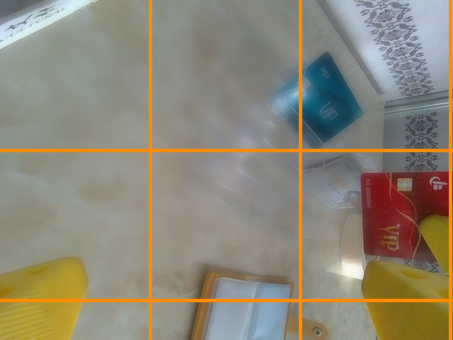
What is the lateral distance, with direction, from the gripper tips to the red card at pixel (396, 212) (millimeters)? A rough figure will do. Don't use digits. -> Right one hundred twenty-five millimetres.
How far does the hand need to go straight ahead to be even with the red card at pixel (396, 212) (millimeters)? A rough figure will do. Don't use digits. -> Ninety-eight millimetres.
